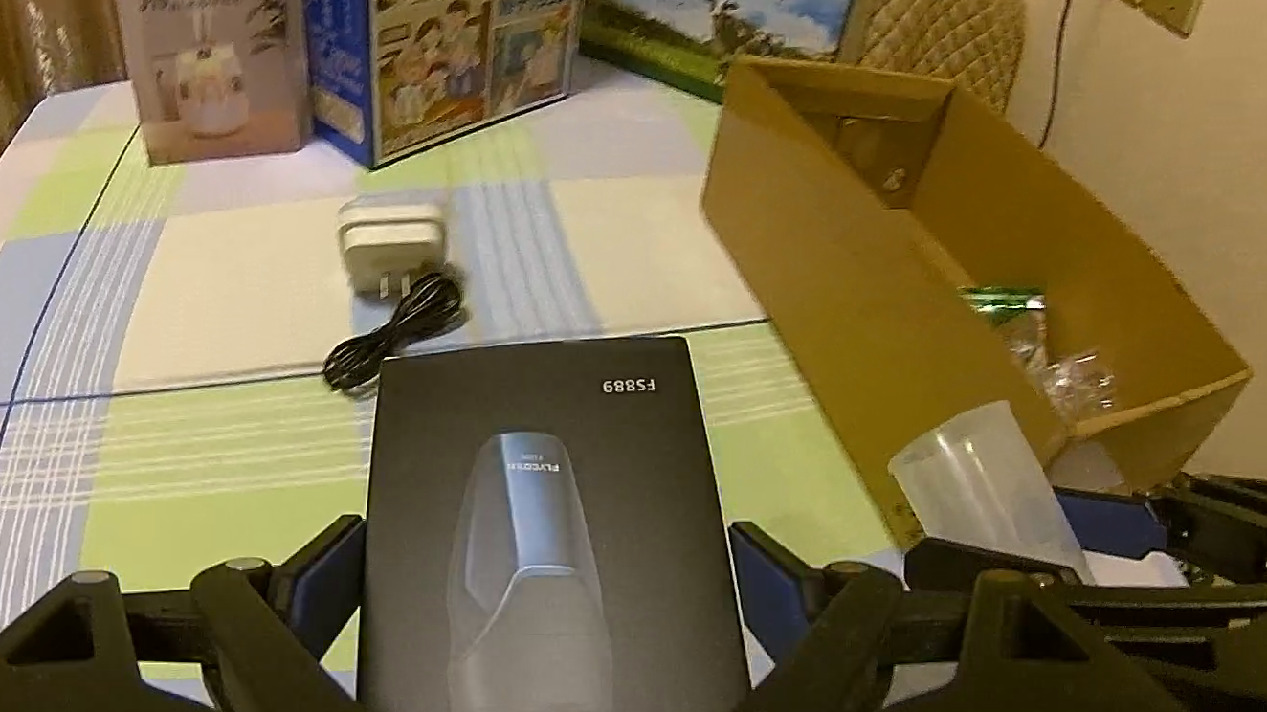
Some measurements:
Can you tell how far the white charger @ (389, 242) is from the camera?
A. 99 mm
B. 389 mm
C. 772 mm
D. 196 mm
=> B. 389 mm
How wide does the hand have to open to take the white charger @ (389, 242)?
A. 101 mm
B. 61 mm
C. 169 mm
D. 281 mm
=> B. 61 mm
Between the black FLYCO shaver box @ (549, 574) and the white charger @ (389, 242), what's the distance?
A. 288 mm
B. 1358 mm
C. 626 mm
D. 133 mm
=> A. 288 mm
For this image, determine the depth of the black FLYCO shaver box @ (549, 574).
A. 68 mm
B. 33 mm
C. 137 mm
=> C. 137 mm
